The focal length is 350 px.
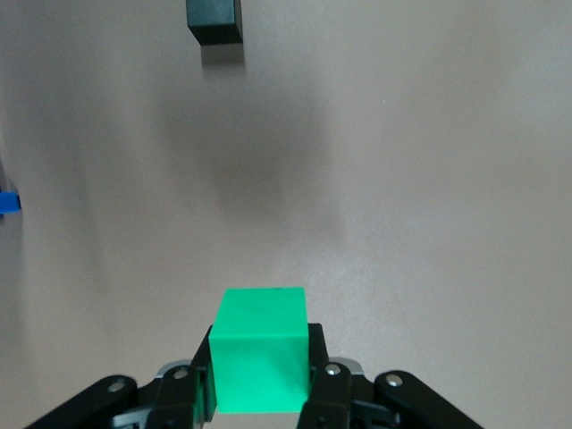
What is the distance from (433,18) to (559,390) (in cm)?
32.8

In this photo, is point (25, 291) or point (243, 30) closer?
point (243, 30)

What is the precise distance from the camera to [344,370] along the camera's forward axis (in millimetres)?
116

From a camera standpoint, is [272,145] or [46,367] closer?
[272,145]

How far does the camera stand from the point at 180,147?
288 millimetres

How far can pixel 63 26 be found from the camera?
0.284m

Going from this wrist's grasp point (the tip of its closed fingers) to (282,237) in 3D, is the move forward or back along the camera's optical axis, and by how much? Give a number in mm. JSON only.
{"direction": "forward", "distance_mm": 127}

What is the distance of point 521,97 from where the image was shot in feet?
0.908

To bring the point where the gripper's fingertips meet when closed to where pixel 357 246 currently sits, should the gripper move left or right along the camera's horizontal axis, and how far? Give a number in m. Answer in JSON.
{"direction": "right", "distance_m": 0.068}

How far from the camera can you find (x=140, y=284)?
0.298 meters

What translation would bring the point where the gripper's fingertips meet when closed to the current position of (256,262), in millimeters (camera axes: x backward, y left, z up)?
(-129, 16, 20)

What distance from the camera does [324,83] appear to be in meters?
0.281

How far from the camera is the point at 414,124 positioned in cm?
28.1

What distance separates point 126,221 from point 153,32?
15.8 cm

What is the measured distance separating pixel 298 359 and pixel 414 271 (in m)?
0.199

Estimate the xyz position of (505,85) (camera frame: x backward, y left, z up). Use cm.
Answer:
(-27.6, -17.5, 10.5)

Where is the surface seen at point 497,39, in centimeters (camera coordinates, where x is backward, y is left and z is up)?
(-27.4, -16.7, 14.1)

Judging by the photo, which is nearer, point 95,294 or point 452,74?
point 452,74

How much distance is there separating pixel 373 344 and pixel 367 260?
73 mm

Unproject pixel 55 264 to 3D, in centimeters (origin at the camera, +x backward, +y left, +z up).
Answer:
(-29.9, 20.3, -4.2)

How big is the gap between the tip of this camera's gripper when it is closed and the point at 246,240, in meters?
0.136

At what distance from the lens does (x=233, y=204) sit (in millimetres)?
290

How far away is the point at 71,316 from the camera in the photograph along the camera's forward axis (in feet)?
0.991

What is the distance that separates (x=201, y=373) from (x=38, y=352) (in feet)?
0.901

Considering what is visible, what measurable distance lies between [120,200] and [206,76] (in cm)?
12.7
